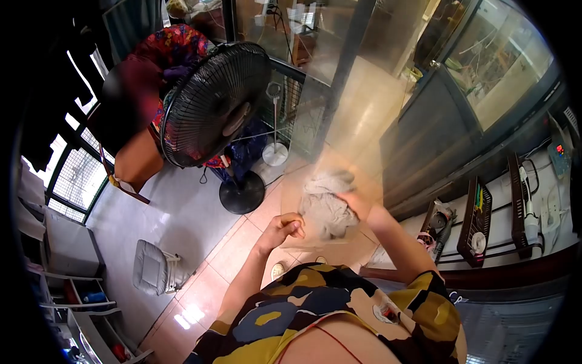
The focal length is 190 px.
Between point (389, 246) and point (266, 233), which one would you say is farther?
point (266, 233)

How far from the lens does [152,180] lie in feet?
4.416

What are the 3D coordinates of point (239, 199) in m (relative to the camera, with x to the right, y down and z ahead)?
(-0.506, 0.073, 1.481)

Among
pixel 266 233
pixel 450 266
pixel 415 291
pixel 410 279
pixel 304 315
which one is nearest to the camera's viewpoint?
pixel 304 315

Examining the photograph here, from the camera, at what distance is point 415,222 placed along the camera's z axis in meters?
1.221

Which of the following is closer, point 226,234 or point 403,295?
point 403,295

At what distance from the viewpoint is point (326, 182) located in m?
0.384

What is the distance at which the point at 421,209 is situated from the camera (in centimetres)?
111.4

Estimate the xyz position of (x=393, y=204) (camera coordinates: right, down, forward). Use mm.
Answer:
(769, 117, 1417)

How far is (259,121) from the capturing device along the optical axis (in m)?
1.395

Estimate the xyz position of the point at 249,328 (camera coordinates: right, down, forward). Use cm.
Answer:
(-7.6, 20.2, 21.1)

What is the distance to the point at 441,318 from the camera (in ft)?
0.523

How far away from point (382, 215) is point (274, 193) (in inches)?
45.78

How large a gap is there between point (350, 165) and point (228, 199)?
1.077m

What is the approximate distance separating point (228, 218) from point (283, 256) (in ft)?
1.752

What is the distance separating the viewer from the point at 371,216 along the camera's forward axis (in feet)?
1.303

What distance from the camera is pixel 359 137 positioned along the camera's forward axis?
4.532 feet

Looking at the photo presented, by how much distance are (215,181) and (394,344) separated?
1606 mm

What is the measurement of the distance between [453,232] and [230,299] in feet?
3.216

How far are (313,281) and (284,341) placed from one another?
0.224 metres

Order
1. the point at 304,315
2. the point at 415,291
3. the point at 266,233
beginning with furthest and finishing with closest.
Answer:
the point at 266,233 → the point at 415,291 → the point at 304,315

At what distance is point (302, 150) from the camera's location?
1421 millimetres
